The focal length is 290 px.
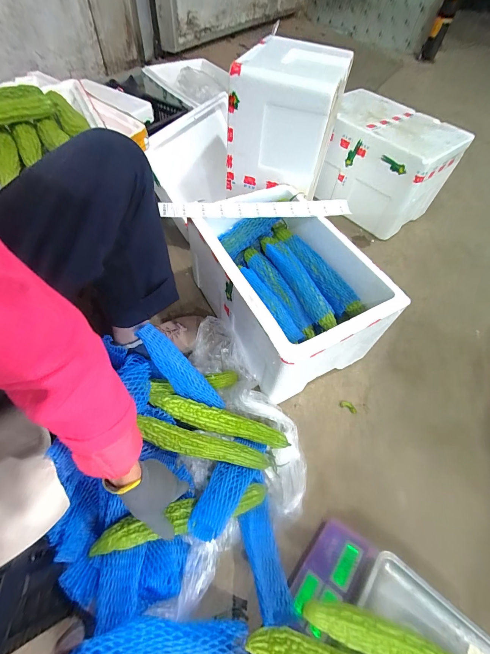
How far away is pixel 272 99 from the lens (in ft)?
2.03

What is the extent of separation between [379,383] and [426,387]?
0.443 ft

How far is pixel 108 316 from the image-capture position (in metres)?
0.52

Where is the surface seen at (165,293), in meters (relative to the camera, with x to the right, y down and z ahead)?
(-0.151, -0.063, 0.557)

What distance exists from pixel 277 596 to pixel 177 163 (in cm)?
101.1

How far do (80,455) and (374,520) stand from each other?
1.742 ft

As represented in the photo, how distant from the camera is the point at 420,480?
24.08 inches

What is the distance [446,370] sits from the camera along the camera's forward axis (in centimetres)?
76.1

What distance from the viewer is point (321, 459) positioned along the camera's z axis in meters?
0.61

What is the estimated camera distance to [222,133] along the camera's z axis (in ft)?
3.02

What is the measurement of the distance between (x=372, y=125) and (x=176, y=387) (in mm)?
998

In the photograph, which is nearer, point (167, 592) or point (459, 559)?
point (167, 592)

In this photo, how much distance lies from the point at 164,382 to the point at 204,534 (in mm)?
278

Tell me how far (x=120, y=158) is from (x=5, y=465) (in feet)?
1.41

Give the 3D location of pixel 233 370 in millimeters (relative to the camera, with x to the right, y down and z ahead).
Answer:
(-26, 100, 671)

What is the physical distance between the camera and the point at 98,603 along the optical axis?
41.3cm

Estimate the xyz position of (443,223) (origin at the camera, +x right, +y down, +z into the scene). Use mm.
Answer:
(782, -406, 1146)

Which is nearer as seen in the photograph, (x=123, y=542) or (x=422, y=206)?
(x=123, y=542)

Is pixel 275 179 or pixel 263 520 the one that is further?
pixel 275 179

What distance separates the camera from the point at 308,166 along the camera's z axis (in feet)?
2.65

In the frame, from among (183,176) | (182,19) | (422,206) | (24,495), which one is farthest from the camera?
(182,19)

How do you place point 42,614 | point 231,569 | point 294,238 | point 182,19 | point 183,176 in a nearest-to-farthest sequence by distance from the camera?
1. point 42,614
2. point 231,569
3. point 294,238
4. point 183,176
5. point 182,19

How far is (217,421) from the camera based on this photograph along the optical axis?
579mm
